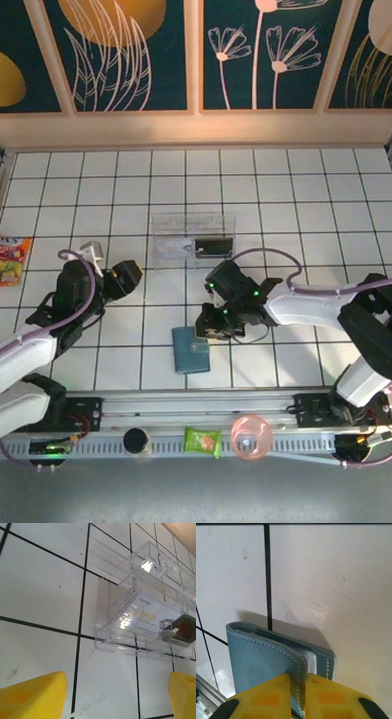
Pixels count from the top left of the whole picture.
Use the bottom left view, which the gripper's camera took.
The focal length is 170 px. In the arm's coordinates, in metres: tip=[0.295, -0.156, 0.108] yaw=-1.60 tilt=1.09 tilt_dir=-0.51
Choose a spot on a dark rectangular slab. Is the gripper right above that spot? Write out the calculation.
Dark rectangular slab: pixel (188, 629)
Spot straight below the gripper: (50, 686)
Error right in the picture ~ 0.183 m
Error up in the picture ~ 0.090 m
Picture right, in the arm's axes = (cos(yaw), sin(yaw)) = (cos(-1.60), sin(-1.60)) = (-0.029, -1.000)
Picture up, in the arm's axes = (-sin(yaw), cos(yaw)) = (1.000, -0.029)
Move = error right * picture right + error up * picture up = 0.183 * (-0.029, -1.000) + 0.090 * (1.000, -0.029) = (0.085, -0.186) m
New position = tip + move = (0.295, -0.156) + (0.085, -0.186) = (0.380, -0.342) m
Length of the move = sqrt(0.085**2 + (-0.186)**2) = 0.205 m
Lined up (within 0.02 m)? 0.205 >= 0.02, so no
